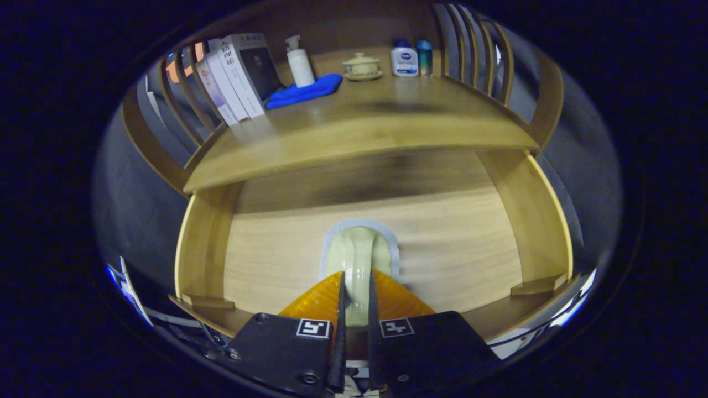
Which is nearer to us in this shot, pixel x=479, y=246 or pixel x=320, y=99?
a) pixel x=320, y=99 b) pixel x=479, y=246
b
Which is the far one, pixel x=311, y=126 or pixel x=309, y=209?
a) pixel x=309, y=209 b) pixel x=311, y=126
a
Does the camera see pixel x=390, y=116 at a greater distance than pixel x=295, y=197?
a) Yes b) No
b
